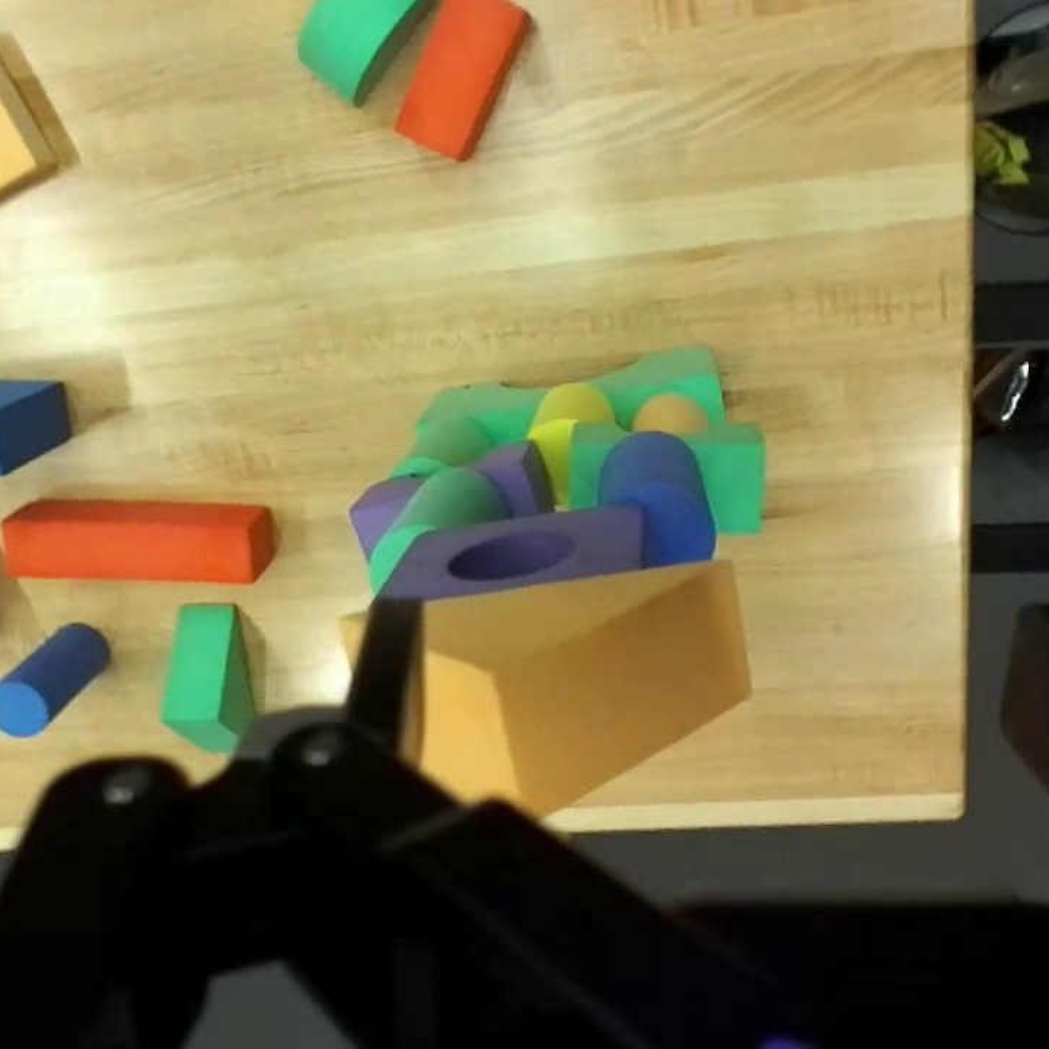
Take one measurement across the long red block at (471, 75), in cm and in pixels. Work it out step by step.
Real span: about 4.1 cm
Edge pixels: (422, 54), (501, 89)
Span in pixels = sqrt((501 - 422)^2 + (89 - 54)^2) = 86 px
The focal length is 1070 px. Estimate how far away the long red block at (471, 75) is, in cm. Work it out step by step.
Depth = focal length * real span / span in pixels = 1070 * 4.1 / 86 = 51.0 cm
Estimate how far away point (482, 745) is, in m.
0.227
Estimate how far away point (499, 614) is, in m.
0.255
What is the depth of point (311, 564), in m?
0.660
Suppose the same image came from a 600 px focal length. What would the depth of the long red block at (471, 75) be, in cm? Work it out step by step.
Depth = focal length * real span / span in pixels = 600 * 4.1 / 86 = 28.6 cm
